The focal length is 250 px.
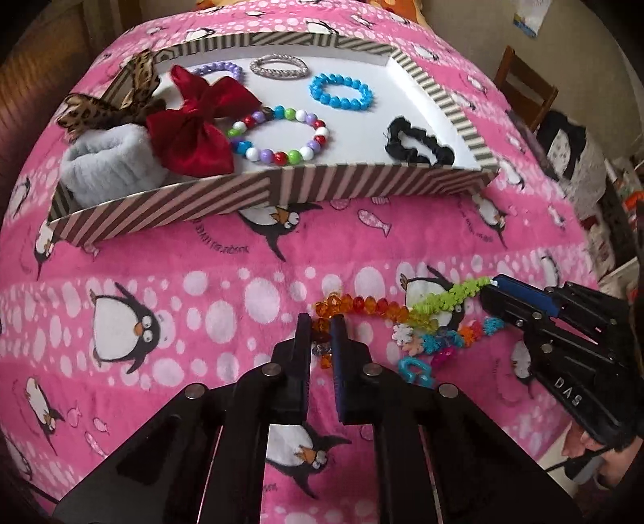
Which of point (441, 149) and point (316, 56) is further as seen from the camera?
point (316, 56)

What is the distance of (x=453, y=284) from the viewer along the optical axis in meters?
0.152

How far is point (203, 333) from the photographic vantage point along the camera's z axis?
0.115 metres

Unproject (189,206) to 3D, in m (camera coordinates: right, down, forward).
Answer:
(-0.069, -0.031, 0.118)

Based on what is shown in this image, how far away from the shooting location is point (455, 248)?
0.532 feet

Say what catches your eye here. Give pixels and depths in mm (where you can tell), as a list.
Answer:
- red bow (193, 120): 126 mm
- chair (523, 93)
- striped box (173, 201): 109 mm
- orange-yellow bead bracelet (362, 304)
- blue bead bracelet (341, 91)
- snowflake bracelet (450, 298)

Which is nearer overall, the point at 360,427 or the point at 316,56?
the point at 360,427

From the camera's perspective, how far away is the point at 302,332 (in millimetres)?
102

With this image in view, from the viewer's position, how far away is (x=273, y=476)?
0.094 meters

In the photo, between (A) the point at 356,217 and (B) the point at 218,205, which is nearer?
(B) the point at 218,205

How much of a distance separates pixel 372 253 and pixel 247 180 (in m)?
0.083

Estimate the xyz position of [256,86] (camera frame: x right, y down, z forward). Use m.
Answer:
(-0.058, -0.168, 0.186)

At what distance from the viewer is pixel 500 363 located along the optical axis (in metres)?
0.138

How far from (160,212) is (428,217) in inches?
6.84

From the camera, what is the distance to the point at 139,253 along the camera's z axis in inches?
4.74

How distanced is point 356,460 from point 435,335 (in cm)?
8.6

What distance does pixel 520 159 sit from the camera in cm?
25.3

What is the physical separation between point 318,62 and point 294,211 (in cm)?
21.5
